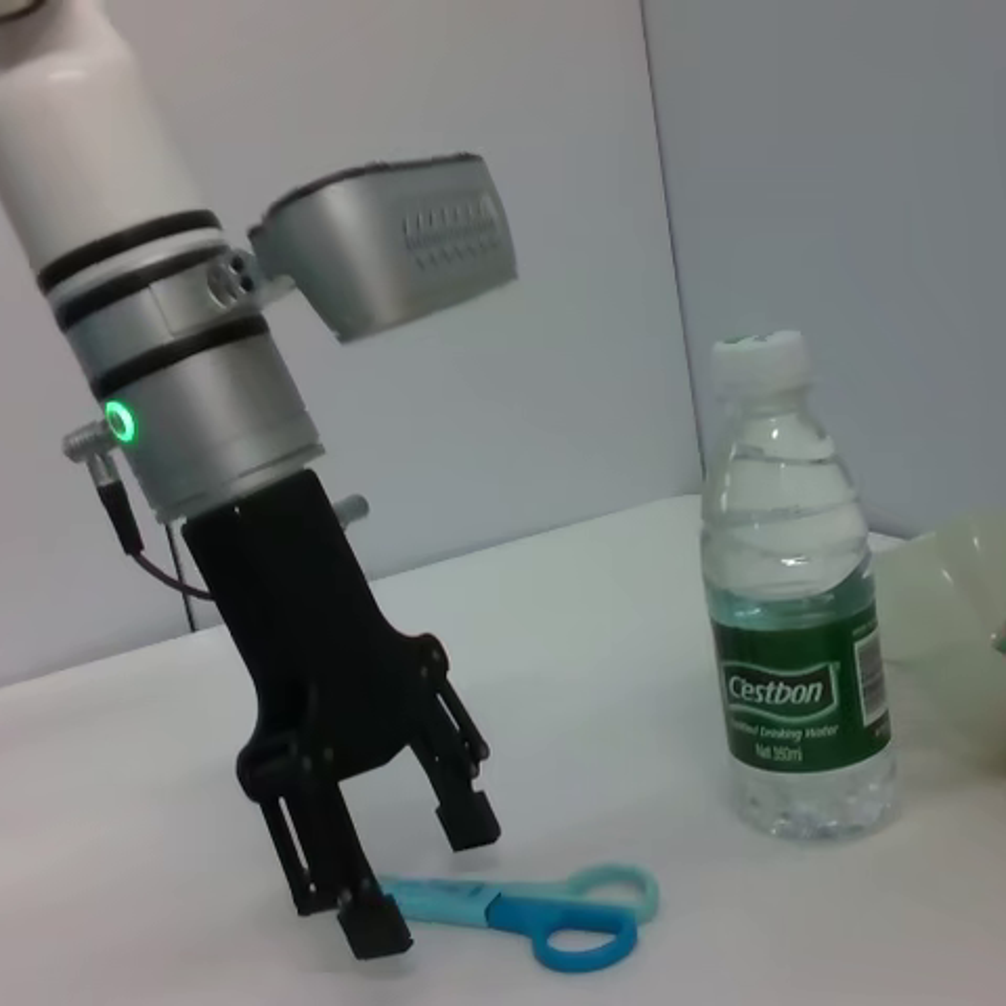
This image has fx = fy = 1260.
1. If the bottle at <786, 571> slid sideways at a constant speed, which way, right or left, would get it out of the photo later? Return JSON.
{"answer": "left"}
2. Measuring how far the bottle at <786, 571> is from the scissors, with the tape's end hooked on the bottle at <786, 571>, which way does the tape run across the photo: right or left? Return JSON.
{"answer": "left"}
